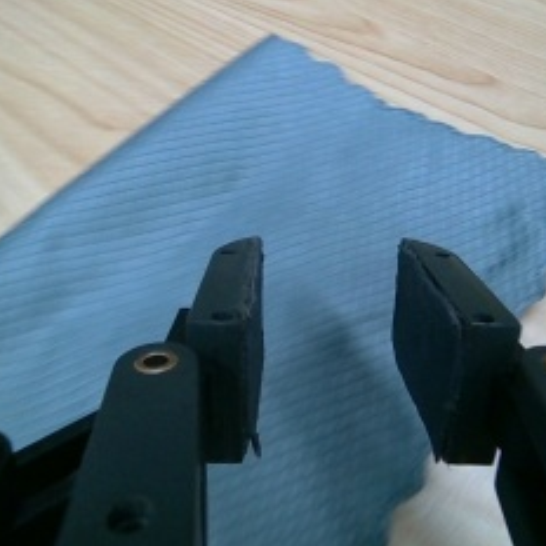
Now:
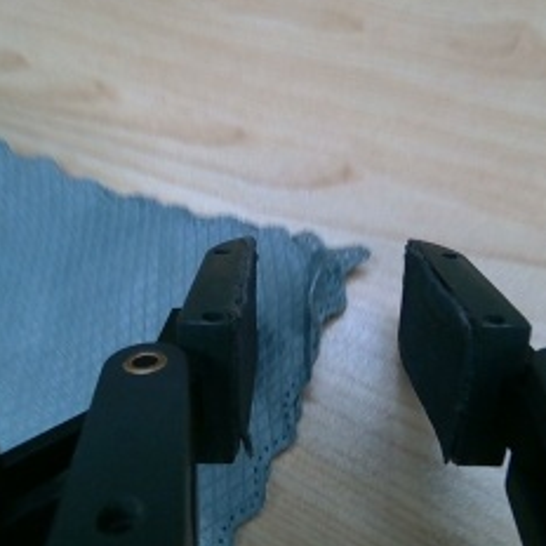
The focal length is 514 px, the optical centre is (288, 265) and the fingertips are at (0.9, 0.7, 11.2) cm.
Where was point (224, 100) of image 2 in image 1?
[477, 51]
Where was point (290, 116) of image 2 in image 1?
[536, 73]
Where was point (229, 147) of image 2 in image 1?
[481, 88]
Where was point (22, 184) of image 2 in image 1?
[312, 79]
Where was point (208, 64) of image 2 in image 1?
[462, 22]
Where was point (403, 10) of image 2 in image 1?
out of view
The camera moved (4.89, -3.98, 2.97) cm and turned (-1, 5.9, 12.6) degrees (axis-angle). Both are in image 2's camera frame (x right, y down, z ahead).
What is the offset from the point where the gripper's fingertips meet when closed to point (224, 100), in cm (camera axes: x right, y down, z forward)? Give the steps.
Match in image 1: (477, 51)
Lens distortion: small
Without the rotation = (477, 51) rotated by (1, -5.9, -12.6) degrees = (370, 17)
Shift in x = 370 − 224 = 146 px
Pixels from centre = 370 − 288 = 82 px
Depth = (focal length × move right − pixels from centre × move ahead) ÷ shift = (514 × 4.89 − 82 × 2.97) ÷ 146 = (2513.46 − 243.54) ÷ 146 = 2269.92 ÷ 146 = 15.5 cm
Right of the camera = (x − centre x) × depth ÷ focal length = (224 − 288) × 15.5 ÷ 514 = -1.9 cm
Down from the camera = (y − centre y) × depth ÷ focal length = (100 − 265) × 15.5 ÷ 514 = -5.0 cm
Offset = (right, down, depth) − fingertips = (-1.9, -5.0, 15.5) − (0.9, 0.7, 11.2) = (-2.8, -5.7, 4.3) cm
Is that point where the fingertips would close? no
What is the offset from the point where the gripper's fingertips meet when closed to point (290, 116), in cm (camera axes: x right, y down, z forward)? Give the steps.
Match in image 1: (536, 73)
Lens distortion: small
Without the rotation = (536, 73) rotated by (1, -5.9, -12.6) degrees = (429, 28)
Shift in x = 429 − 290 = 139 px
Pixels from centre = 429 − 288 = 141 px
Depth = (focal length × move right − pixels from centre × move ahead) ÷ shift = (514 × 4.89 − 141 × 2.97) ÷ 139 = (2513.46 − 418.77) ÷ 139 = 2094.69 ÷ 139 = 15.1 cm
Right of the camera = (x − centre x) × depth ÷ focal length = (290 − 288) × 15.1 ÷ 514 = 0.1 cm
Down from the camera = (y − centre y) × depth ÷ focal length = (116 − 265) × 15.1 ÷ 514 = -4.4 cm
Offset = (right, down, depth) − fingertips = (0.1, -4.4, 15.1) − (0.9, 0.7, 11.2) = (-0.8, -5.1, 3.9) cm
Is that point where the fingertips would close? no
